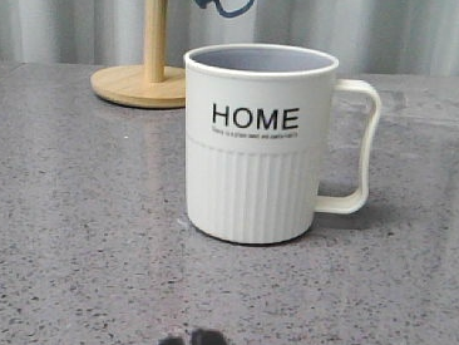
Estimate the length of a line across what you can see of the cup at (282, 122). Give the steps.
Physical size ≈ 11.4 cm
Opposite edges: (282, 45), (284, 241)
Size in the image = √((284 - 282)² + (241 - 45)²) = 196 px
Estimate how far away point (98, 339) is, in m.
0.26
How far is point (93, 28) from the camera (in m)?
0.76
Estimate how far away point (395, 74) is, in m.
0.75
